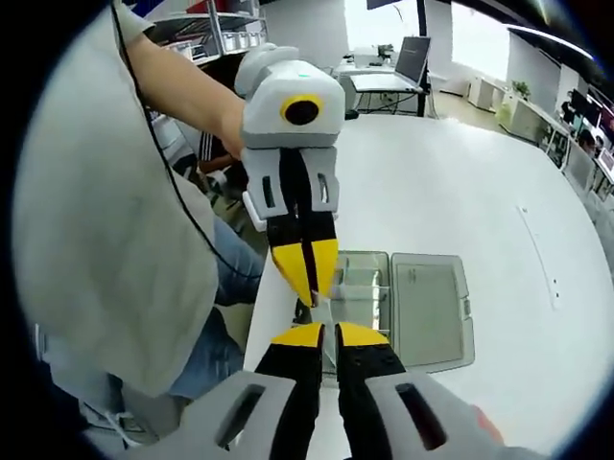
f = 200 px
Question: What depth does the camera see the surface at column 370, row 296 at?
Answer: 0.269 meters

Question: For the surface at column 340, row 320 and the surface at column 419, row 194, whose distance to the camera is larger?
Answer: The surface at column 419, row 194

Question: Depth check: which is nearer the camera, the surface at column 216, row 232 or the surface at column 189, row 103?
Answer: The surface at column 189, row 103

Question: Estimate the distance from the camera to the surface at column 436, row 97.
Answer: 2.943 meters

Question: Find out if the surface at column 466, row 370 is farther than 0.1 meters from the camera
(yes/no)
Answer: Yes

